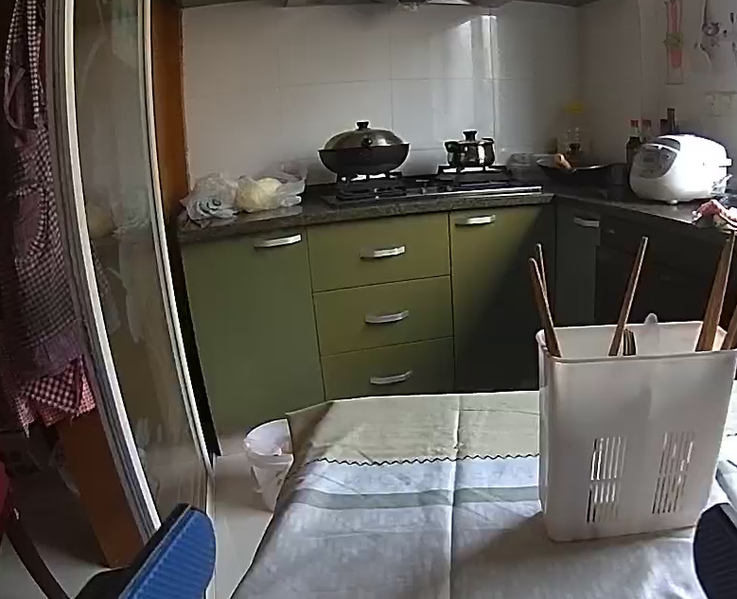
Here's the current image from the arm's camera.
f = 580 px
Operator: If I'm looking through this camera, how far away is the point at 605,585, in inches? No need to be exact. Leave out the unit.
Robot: 14
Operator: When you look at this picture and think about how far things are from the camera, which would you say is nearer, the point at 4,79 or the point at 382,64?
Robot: point at 4,79
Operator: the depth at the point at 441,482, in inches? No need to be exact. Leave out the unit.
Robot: 20
